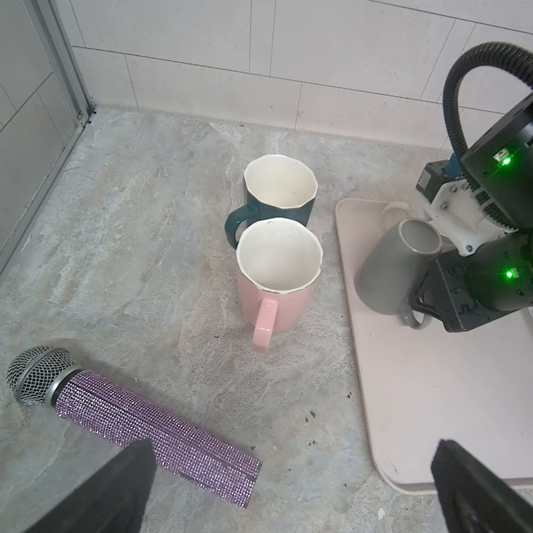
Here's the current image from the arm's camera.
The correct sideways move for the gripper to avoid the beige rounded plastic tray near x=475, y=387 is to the left.
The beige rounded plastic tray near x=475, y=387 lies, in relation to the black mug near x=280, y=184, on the right side of it in the image.
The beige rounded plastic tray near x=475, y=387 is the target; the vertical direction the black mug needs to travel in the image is down.
